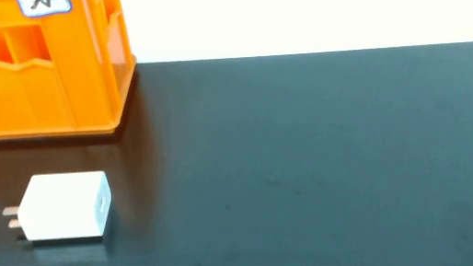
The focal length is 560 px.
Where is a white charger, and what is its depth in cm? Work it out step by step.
Pixel: (63, 207)
Edge pixels: (17, 209), (111, 203)
Apparent span = sqrt((111 - 17)^2 + (209 - 203)^2) = 94 px
True span: about 6.9 cm
Distance from the camera = focal length * true span / apparent span = 560 * 6.9 / 94 = 41.1 cm
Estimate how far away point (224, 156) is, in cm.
48.7
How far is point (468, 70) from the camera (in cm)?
57.7
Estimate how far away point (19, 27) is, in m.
0.45
